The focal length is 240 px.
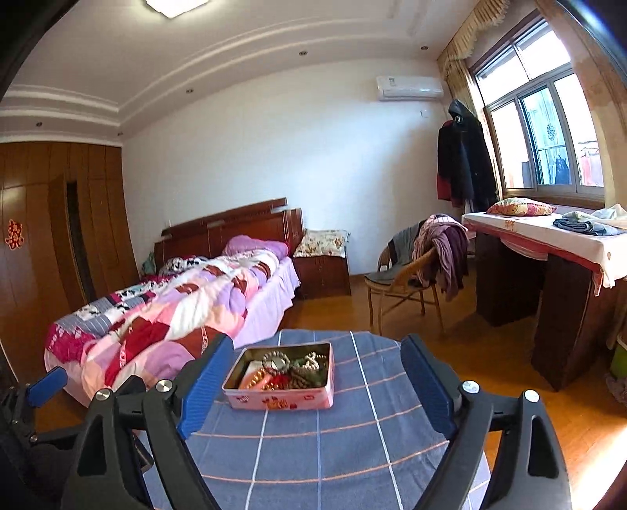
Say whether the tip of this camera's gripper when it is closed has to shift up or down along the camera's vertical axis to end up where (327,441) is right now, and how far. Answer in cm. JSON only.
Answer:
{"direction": "down", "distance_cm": 21.6}

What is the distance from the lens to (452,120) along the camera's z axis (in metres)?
1.78

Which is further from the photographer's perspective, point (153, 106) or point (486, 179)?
point (153, 106)

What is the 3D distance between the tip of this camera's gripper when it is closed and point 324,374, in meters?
0.34

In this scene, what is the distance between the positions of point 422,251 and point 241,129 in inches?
97.91

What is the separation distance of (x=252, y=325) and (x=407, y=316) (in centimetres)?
115.3

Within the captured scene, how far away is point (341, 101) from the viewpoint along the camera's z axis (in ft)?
7.42

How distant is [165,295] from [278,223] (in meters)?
1.48

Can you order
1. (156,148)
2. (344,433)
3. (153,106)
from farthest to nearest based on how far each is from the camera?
(156,148) > (153,106) > (344,433)

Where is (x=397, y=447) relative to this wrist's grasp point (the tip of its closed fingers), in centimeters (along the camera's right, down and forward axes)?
(10.9, 20.3, 11.8)

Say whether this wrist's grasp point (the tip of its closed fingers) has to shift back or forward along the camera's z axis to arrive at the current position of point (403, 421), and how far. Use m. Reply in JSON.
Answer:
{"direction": "forward", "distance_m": 0.162}

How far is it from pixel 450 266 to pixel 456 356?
21.16 inches

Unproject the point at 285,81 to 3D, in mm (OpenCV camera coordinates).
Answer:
(-371, -2290, 2247)

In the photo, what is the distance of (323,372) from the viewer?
0.43 metres

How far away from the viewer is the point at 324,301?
232.2cm

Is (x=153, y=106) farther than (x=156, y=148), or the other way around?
(x=156, y=148)

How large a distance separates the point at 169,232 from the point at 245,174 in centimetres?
126.6

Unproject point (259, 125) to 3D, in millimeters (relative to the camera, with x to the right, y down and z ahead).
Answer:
(-663, -1692, 2415)

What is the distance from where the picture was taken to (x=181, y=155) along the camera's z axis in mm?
2572

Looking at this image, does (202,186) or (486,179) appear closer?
(486,179)

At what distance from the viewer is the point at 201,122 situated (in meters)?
2.45

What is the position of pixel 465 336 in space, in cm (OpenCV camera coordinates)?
(97.8, 43.6, 131.6)

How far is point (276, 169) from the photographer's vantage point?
98.81 inches

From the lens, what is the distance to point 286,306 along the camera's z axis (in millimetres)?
1872

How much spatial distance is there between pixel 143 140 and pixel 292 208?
267.4cm

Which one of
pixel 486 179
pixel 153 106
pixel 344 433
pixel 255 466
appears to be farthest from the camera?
pixel 153 106

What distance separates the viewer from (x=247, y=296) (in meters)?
1.34
